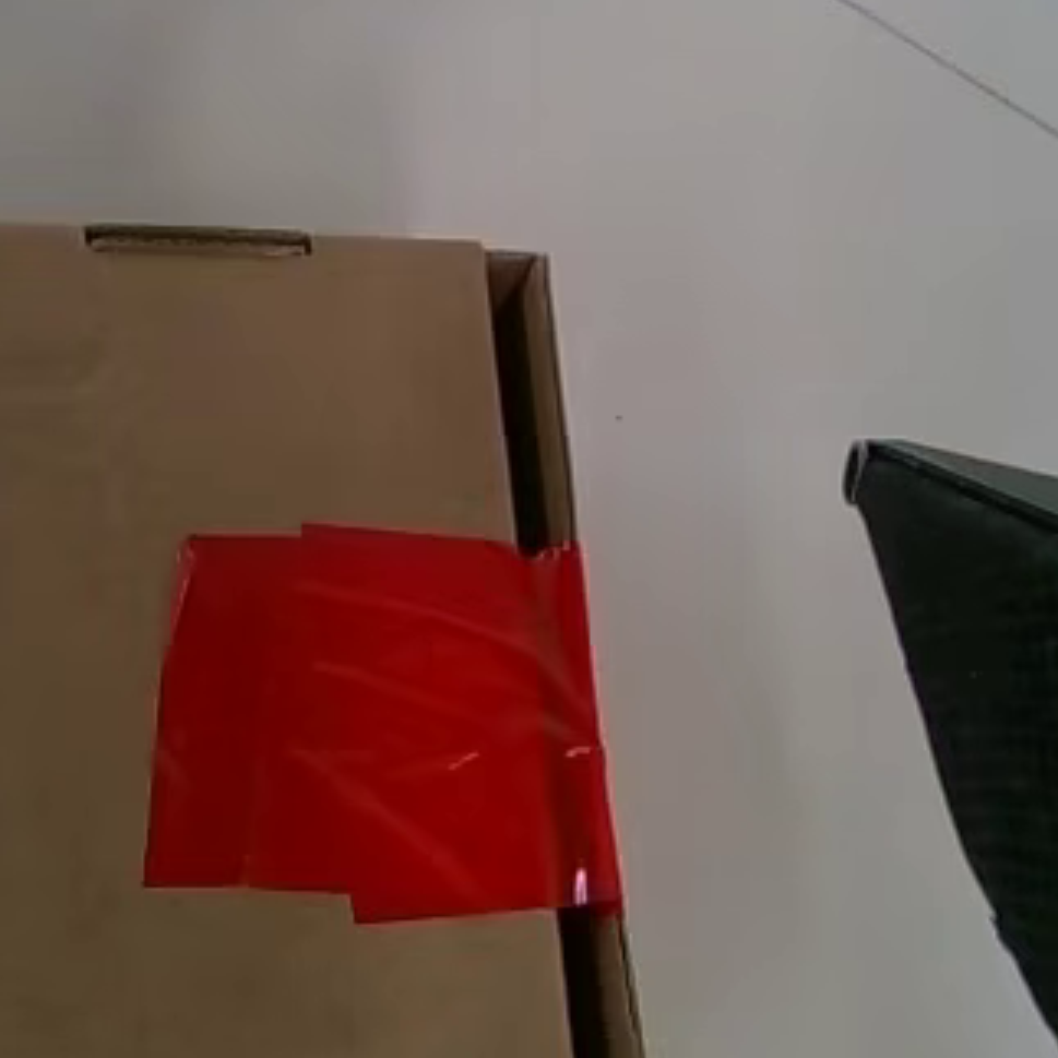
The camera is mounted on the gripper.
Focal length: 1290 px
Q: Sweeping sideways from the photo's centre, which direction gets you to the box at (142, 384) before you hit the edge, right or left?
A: Left.
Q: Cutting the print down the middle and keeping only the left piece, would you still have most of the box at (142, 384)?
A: Yes.
